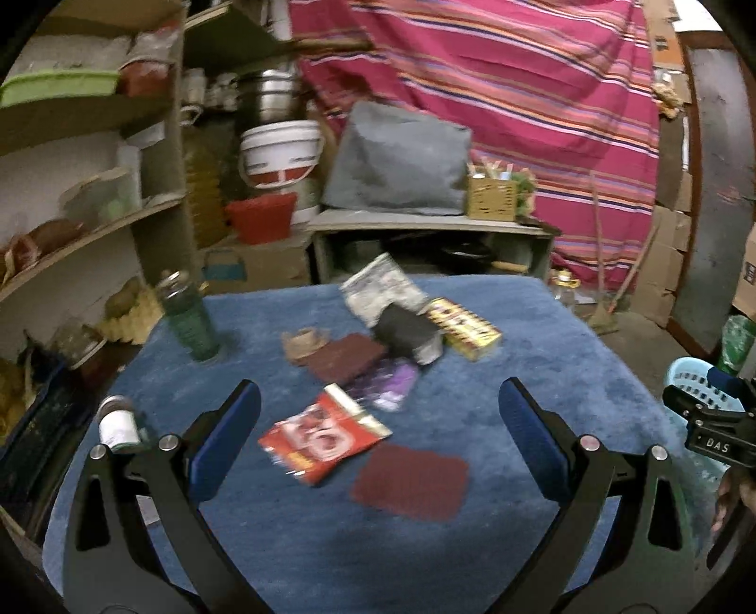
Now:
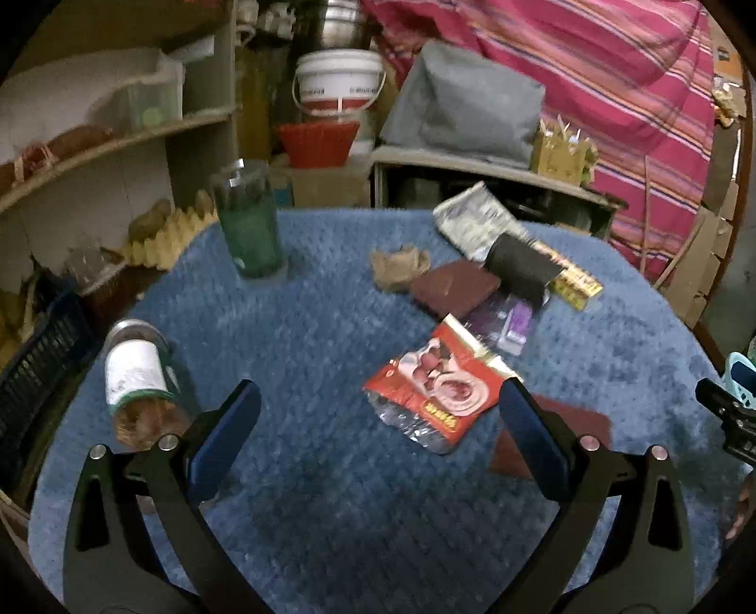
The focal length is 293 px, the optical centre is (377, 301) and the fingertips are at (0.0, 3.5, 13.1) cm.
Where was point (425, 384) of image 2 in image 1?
[302, 438]
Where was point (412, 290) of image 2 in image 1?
[309, 365]
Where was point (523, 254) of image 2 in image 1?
[401, 322]
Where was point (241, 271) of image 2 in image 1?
[190, 354]
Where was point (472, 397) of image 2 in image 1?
[339, 446]
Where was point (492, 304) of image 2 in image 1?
[381, 368]
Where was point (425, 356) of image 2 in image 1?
[305, 418]
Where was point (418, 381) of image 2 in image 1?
[297, 436]
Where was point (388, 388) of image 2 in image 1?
[274, 442]
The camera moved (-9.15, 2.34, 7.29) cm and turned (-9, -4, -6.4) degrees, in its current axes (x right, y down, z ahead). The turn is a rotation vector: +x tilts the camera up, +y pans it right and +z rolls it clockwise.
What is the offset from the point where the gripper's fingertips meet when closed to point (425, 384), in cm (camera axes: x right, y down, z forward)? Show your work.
In image 1: (302, 438)
Lens distortion: too large to triangulate
Depth by eye ≈ 18.2 cm
Right of the camera ≈ 3.0 cm
Down from the camera ≈ 5.4 cm
From the fingertips = (right, down, depth) - fingertips = (3.0, 5.4, 18.2) - (0.0, 3.5, 13.1) = (3.0, 1.9, 5.1) cm
Between the fingers? no
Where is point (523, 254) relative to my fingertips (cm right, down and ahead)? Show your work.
In image 1: (401, 322)
Lens distortion: too large to triangulate
Depth by eye ≈ 25.8 cm
Right of the camera ≈ 14.2 cm
Down from the camera ≈ -4.6 cm
From the fingertips = (right, down, depth) - fingertips = (14.2, -4.6, 25.8) - (0.0, 3.5, 13.1) = (14.2, -8.1, 12.7) cm
Between the fingers? no
